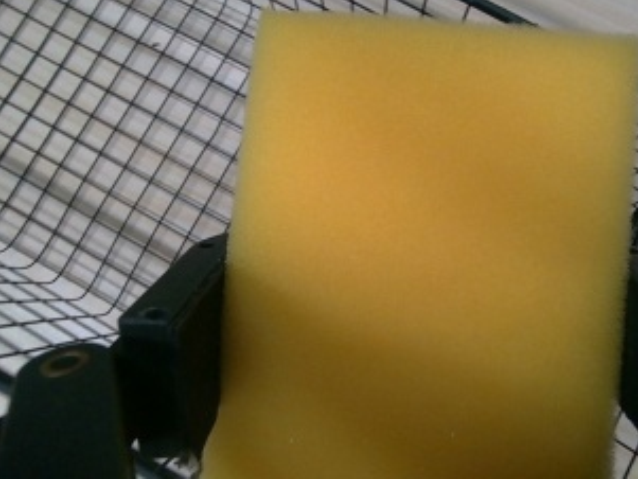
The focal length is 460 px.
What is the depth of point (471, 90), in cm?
7.6
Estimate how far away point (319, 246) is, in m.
0.078
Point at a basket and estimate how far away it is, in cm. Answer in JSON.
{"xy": [75, 130], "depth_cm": 20.0}
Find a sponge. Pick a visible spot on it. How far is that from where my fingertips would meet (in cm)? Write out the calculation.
Where the fingertips would meet: pixel (400, 251), depth ≈ 11.2 cm
Sponge: pixel (433, 246), depth ≈ 7.7 cm
Forward = object depth - fingertip depth = 7.7 - 11.2 = -3.5 cm
Right of the fingertips ≈ 0.3 cm
Down from the fingertips ≈ -0.3 cm
Total distance = √(forward² + right² + down²) = √((-3.5)² + 0.3² + (-0.3)²) = 3.5 cm
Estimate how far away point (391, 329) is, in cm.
7.7
